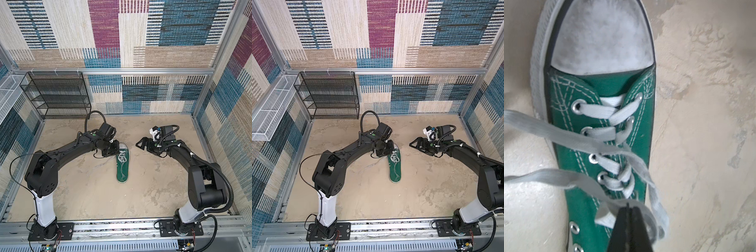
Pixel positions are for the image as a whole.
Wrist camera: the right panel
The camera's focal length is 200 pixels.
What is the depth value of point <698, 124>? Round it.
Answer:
About 9 in.
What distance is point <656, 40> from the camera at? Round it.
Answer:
The depth is 7 in.
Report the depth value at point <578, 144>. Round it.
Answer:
The depth is 5 in.
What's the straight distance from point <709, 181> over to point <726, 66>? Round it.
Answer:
Approximately 6 in.
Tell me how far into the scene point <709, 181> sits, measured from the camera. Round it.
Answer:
Somewhere near 11 in.
